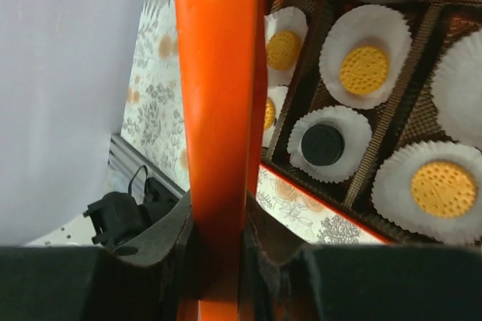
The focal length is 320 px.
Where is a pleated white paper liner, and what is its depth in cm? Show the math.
Pixel: (460, 230)
Edge pixels: (423, 234), (454, 143)
Apparent size = sqrt((454 - 423)**2 + (234 - 143)**2) = 96 px
Actual size ~ 8.2 cm
Distance from the camera = focal length * actual size / apparent size = 320 * 8.2 / 96 = 27.3 cm
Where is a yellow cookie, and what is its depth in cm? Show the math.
Pixel: (443, 188)
Edge pixels: (435, 215), (452, 163)
Apparent size = sqrt((452 - 435)**2 + (215 - 163)**2) = 55 px
Actual size ~ 4.7 cm
Distance from the camera = focal length * actual size / apparent size = 320 * 4.7 / 55 = 27.3 cm
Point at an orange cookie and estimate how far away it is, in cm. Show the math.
Pixel: (364, 63)
Edge pixels: (364, 46), (364, 94)
Apparent size = 94 - 46 = 48 px
Actual size ~ 4.9 cm
Distance from the camera = focal length * actual size / apparent size = 320 * 4.9 / 48 = 32.7 cm
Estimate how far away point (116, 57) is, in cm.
71.4
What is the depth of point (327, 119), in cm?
34.9
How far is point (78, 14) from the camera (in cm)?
63.0
